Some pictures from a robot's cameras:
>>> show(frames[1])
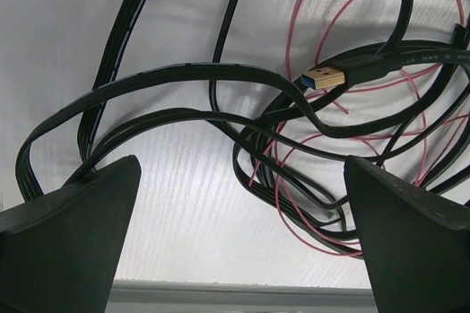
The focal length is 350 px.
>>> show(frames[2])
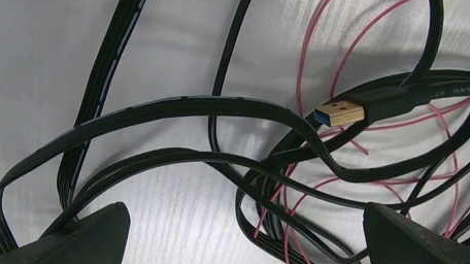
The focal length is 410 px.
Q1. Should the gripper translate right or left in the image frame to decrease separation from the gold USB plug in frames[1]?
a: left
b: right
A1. b

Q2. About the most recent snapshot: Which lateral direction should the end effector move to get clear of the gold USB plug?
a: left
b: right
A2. a

